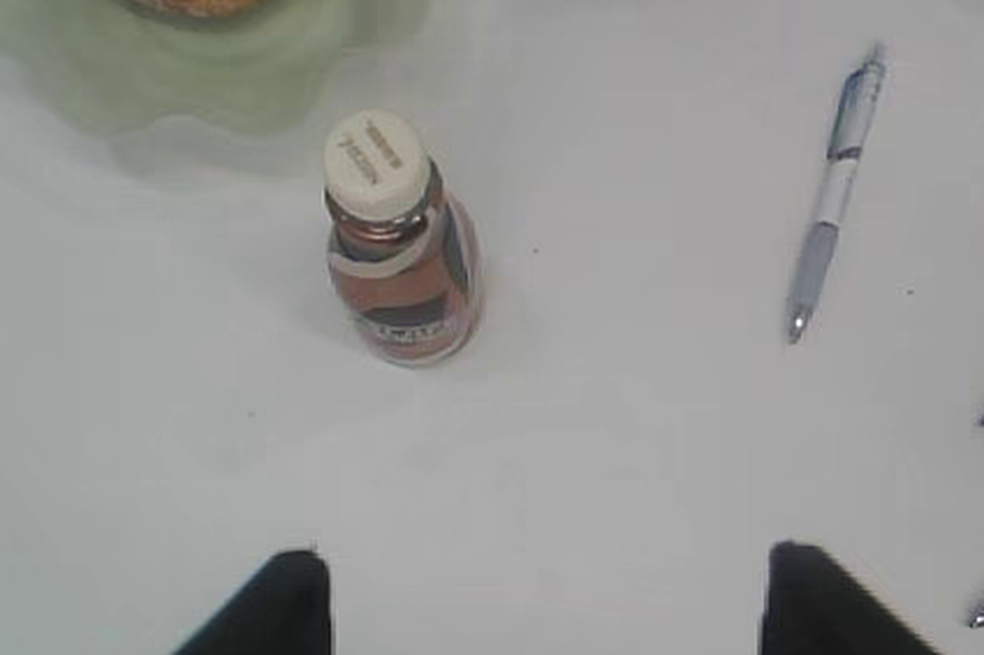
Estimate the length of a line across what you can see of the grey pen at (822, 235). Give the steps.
True span ≈ 14.2 cm
Edge pixels: (794, 343), (871, 55)
Span in the image = √((871 − 794)² + (343 − 55)²) = 298 px
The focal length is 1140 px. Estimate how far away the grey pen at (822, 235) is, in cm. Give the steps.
Depth = focal length × true span / span in the image = 1140 × 14.2 / 298 = 54.3 cm
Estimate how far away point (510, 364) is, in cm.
49.5
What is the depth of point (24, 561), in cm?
47.3
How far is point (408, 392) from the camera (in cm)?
49.1
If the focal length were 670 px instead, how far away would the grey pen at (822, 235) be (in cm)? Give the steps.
Depth = focal length × true span / span in the image = 670 × 14.2 / 298 = 31.9 cm
